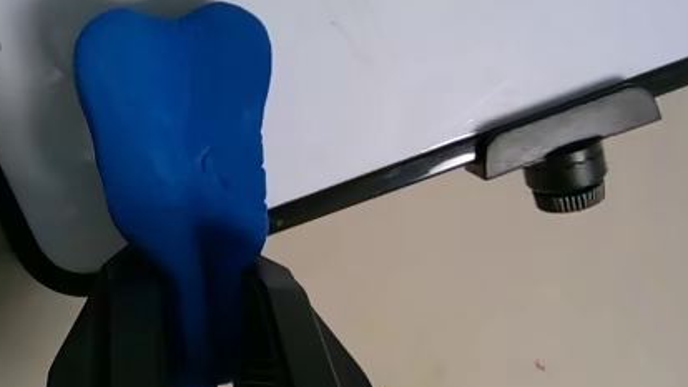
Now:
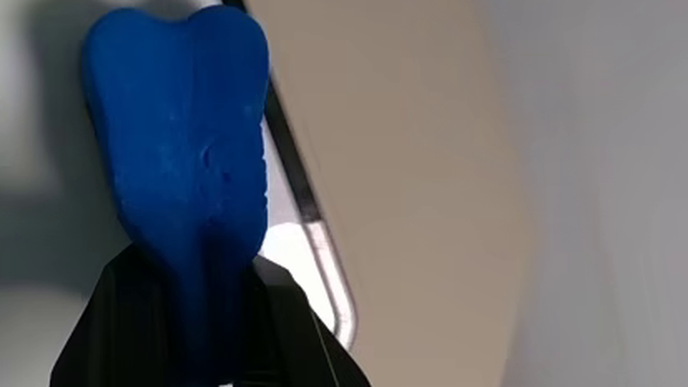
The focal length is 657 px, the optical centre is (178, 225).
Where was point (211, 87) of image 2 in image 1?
moved
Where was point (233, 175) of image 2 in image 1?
moved
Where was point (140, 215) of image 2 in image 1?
moved
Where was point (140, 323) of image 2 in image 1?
on the gripper
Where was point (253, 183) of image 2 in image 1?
moved
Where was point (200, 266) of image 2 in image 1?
moved
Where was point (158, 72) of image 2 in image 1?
moved
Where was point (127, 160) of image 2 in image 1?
moved
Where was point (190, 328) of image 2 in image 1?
moved
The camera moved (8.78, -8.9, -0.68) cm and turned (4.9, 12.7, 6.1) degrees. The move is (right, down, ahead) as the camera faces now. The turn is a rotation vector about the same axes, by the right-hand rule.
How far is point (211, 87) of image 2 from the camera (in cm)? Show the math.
Match in image 1: it moved, so can't triangulate
Depth by eye ~ 12.9 cm
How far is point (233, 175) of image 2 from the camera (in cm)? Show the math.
Match in image 1: it moved, so can't triangulate
Depth by eye ~ 12.9 cm
